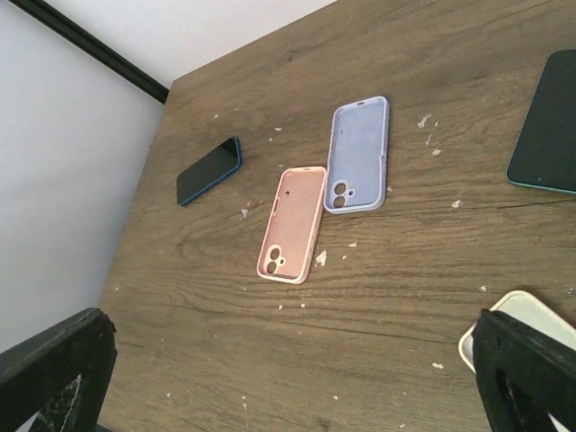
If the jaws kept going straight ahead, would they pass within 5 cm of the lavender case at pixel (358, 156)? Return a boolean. false
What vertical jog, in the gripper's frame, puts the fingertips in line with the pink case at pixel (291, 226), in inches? For the arm to point straight at the pink case at pixel (291, 226), its up/down shift in gripper coordinates is 7.0 in down.
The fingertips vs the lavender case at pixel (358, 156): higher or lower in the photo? The fingertips are lower in the photo.
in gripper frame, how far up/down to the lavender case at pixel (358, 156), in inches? In the end effector's frame, the vertical correction needed to align with the lavender case at pixel (358, 156) is 3.4 in down.
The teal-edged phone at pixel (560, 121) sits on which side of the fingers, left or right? Right, no doubt.
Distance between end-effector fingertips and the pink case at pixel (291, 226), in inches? About 15.9 in from the pink case at pixel (291, 226).
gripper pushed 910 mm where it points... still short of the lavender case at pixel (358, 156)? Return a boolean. false
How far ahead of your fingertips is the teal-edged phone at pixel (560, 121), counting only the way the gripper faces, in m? 0.270 m ahead.
